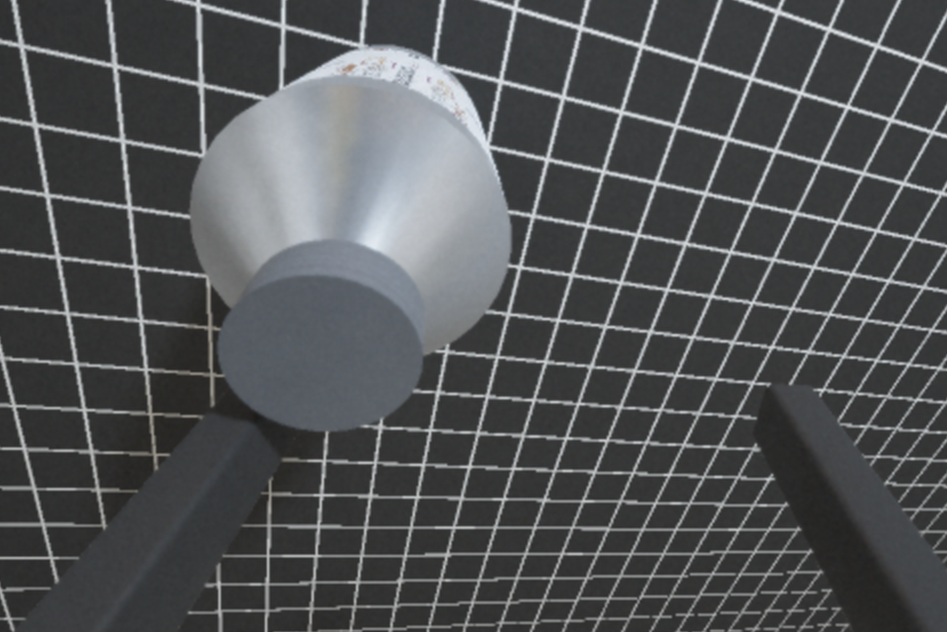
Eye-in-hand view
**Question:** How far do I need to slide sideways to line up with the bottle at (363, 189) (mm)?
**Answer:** left: 31 mm

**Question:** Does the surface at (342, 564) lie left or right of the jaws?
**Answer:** left

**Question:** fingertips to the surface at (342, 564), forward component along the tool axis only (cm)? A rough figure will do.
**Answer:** 13 cm

